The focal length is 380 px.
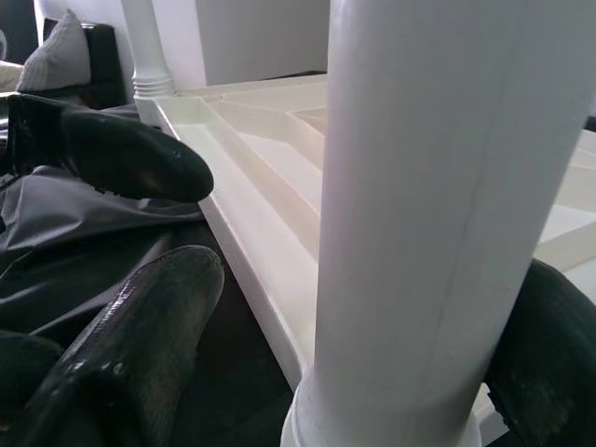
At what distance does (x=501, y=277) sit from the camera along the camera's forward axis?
0.185 ft

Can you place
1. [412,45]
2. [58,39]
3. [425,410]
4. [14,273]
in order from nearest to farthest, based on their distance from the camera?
1. [412,45]
2. [425,410]
3. [14,273]
4. [58,39]

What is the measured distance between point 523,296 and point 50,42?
1062 millimetres

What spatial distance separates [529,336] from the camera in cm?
6.4

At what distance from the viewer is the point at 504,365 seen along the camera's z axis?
68 millimetres

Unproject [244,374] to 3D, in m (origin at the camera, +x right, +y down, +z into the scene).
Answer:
(-0.020, 0.055, 0.133)

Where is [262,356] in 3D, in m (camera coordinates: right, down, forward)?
(-0.014, 0.051, 0.138)

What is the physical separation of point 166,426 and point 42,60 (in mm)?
1008

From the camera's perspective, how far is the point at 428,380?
0.064 m

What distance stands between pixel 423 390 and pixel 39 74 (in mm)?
1022

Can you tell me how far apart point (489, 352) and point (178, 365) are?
0.056 meters

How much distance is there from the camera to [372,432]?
7.2 centimetres

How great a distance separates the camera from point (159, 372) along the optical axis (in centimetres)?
6.2

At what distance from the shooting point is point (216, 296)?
0.301 ft

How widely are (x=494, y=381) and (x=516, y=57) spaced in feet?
0.186

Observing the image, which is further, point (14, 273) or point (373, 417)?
point (14, 273)

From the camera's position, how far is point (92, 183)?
14.2 cm

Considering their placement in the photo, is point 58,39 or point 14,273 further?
point 58,39

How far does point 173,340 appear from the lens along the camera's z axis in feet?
0.221

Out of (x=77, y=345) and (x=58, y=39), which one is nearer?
(x=77, y=345)

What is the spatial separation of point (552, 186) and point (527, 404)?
0.037 m

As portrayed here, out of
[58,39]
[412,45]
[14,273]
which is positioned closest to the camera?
[412,45]

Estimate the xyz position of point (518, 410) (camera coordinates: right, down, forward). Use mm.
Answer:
(38, 33, 65)
